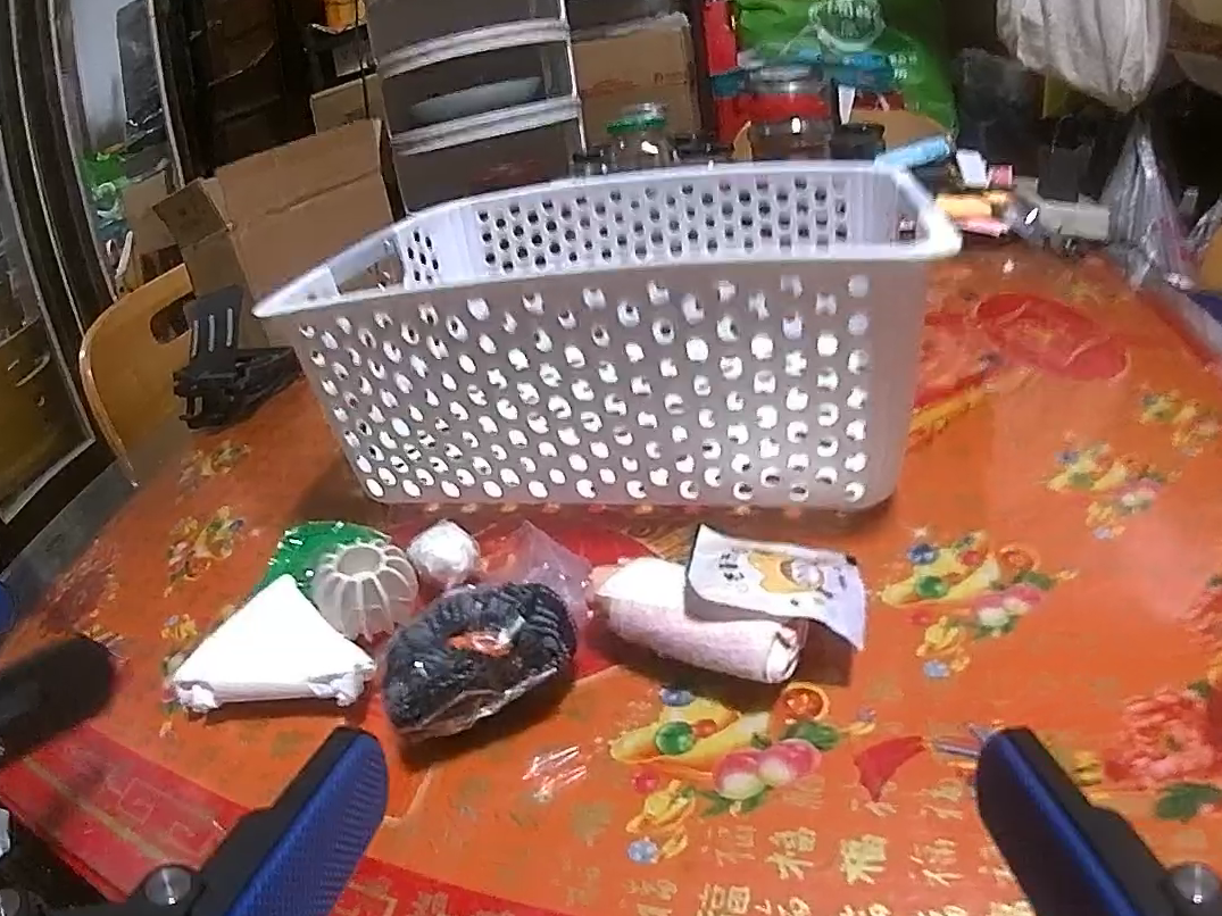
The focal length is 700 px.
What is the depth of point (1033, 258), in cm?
59.1
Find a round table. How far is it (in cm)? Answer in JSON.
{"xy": [1203, 544], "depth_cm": 25.6}
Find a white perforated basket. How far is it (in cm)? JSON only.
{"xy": [612, 363], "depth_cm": 25.0}
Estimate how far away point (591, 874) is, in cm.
18.5
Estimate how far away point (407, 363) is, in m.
0.265
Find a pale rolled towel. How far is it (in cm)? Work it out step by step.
Location: (703, 635)
Edges: (600, 579), (795, 669)
Span in the image = sqrt((795 - 600)^2 + (669 - 579)^2) = 215 px
True span: about 7.5 cm
Depth = focal length * true span / span in the image = 700 * 7.5 / 215 = 24.4 cm
